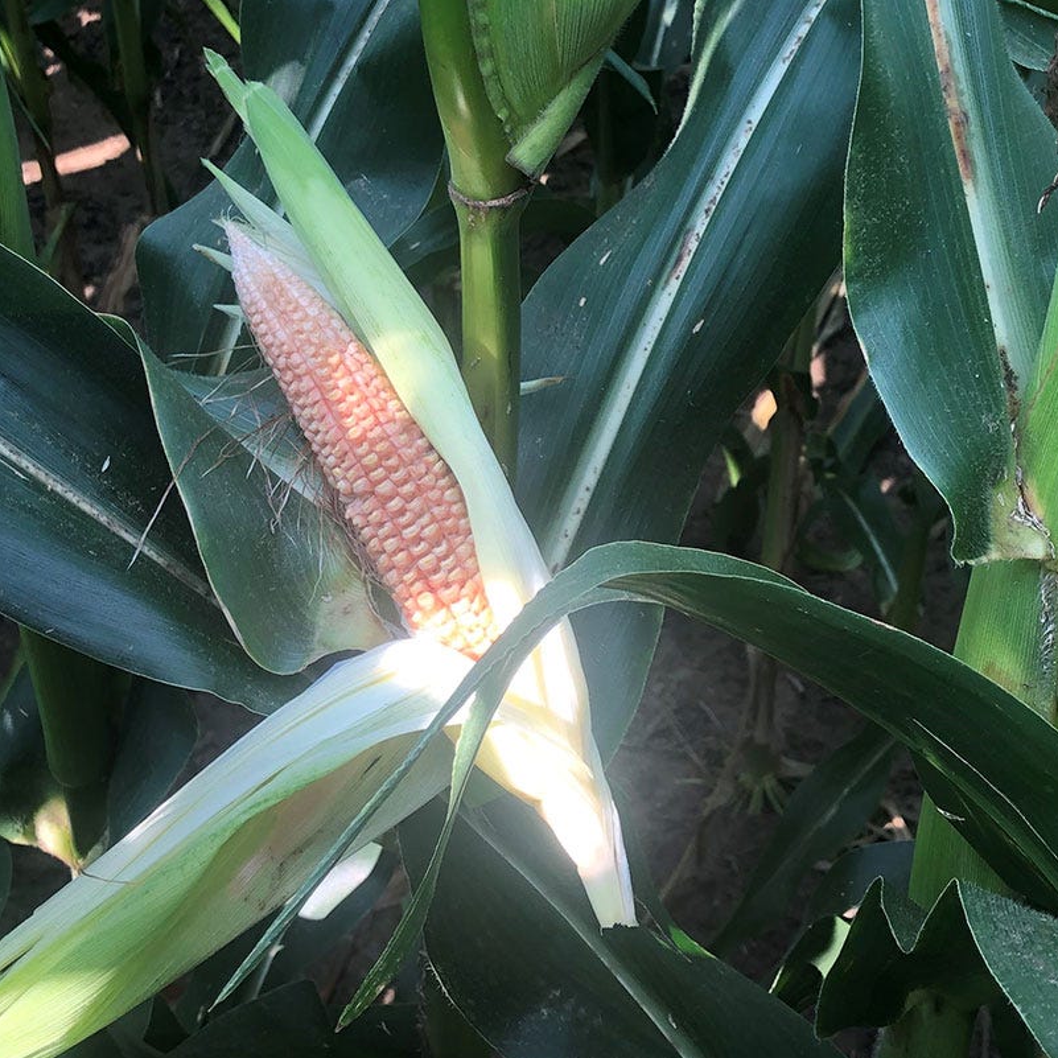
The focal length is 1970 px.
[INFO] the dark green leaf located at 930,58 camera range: 24.8 inches.
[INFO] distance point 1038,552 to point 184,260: 14.5 inches.
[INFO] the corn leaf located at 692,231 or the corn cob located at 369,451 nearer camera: The corn cob.
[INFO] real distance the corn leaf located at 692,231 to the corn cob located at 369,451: 7.1 inches.
